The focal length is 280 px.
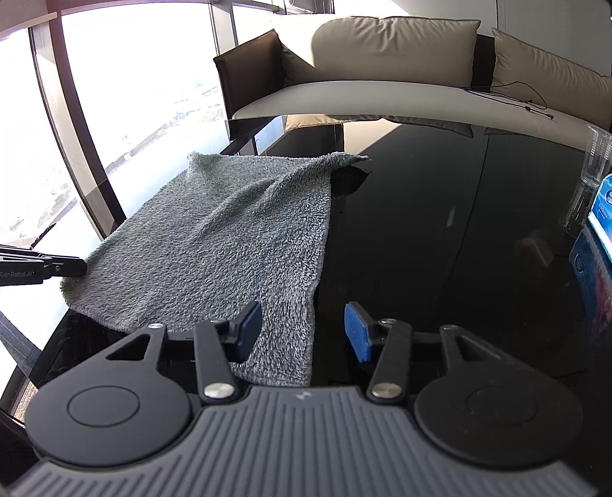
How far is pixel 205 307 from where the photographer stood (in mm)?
204

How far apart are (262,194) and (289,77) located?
4.201 ft

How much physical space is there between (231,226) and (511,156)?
44.1 cm

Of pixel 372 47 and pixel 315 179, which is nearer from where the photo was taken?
pixel 315 179

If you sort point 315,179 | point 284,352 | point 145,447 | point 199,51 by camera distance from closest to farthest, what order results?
point 145,447 → point 284,352 → point 315,179 → point 199,51

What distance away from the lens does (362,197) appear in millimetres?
298

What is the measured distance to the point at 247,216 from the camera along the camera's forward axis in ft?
0.905

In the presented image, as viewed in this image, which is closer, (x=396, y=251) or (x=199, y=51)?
(x=396, y=251)

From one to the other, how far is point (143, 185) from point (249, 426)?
0.465 meters

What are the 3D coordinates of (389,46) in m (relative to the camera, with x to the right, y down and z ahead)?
(0.369, -0.912, 1.017)

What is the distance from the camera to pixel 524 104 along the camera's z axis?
32.60 inches

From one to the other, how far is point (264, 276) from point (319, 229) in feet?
0.221

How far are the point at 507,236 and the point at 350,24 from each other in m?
1.281

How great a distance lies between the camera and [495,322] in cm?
16.9

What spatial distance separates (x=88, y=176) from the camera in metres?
0.939

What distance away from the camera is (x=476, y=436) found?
37 millimetres

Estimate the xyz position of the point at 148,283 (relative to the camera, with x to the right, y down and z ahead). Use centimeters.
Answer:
(-14.6, 3.4, 22.9)

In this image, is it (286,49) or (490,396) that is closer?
(490,396)

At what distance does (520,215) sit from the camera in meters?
0.252

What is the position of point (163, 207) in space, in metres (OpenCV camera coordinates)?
(-0.181, -0.049, 0.321)

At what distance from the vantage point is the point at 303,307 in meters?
0.194

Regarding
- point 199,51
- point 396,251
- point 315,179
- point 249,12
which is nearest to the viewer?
point 396,251

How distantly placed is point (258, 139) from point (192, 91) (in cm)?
184.0
